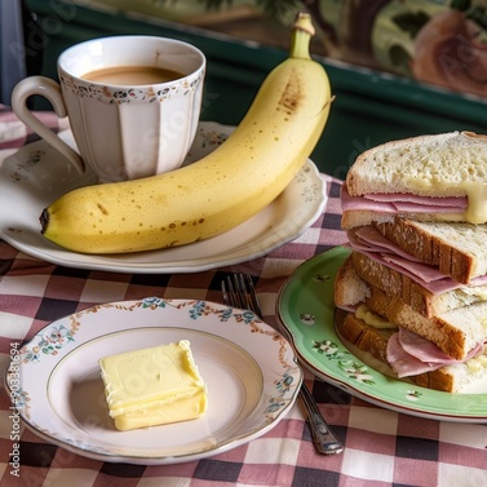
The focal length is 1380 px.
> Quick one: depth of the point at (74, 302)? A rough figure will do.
About 0.78 m
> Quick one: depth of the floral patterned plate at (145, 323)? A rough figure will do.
About 0.72 m
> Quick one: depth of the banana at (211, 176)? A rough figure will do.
About 0.83 m
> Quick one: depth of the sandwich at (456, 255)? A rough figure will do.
About 0.72 m
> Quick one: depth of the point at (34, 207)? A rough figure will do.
About 0.85 m
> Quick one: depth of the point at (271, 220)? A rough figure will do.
About 0.86 m
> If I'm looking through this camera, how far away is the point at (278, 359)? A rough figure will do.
About 0.69 m
